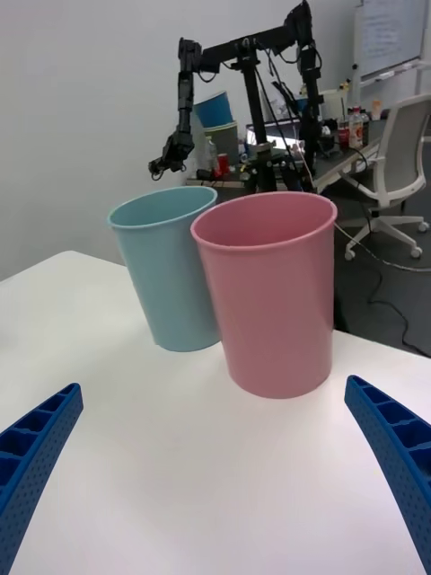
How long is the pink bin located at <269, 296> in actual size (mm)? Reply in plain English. About 263 mm.
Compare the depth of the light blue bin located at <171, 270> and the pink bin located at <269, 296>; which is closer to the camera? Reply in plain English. That's the pink bin.
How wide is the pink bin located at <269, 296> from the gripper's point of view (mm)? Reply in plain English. I'd estimate 144 mm.
